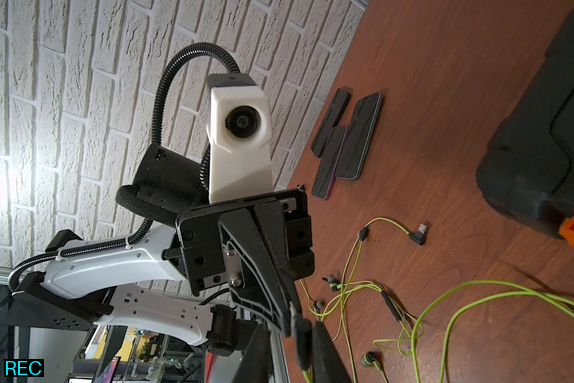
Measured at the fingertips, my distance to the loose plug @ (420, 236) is 0.22 m.
